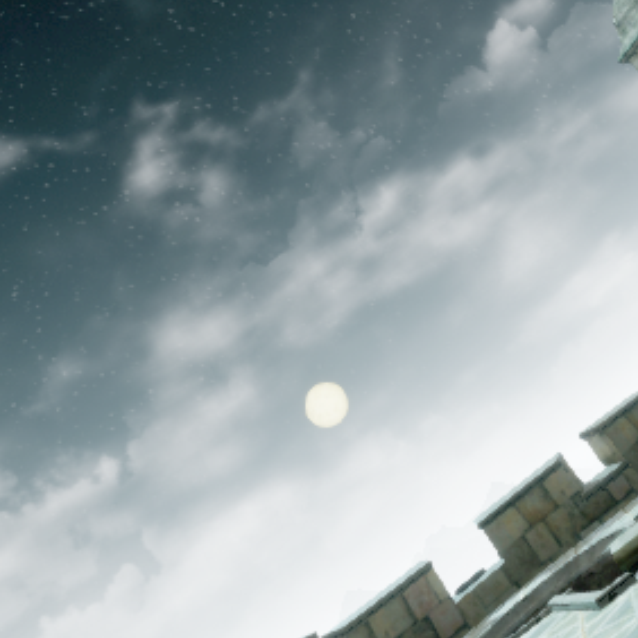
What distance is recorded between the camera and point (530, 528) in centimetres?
1634

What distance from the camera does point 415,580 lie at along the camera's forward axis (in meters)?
16.3

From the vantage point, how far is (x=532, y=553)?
1625 centimetres

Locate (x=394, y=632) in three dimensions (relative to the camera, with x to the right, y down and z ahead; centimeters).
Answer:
(157, 576, 1570)

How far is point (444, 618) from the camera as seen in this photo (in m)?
16.0

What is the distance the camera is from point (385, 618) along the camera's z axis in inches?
621

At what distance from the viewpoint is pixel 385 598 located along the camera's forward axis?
627 inches

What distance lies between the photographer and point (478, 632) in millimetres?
14673

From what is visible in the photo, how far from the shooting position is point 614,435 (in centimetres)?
1619

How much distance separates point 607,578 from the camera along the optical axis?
42.6 feet

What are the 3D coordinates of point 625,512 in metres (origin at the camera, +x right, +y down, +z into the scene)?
(5.88, 3.43, 14.52)
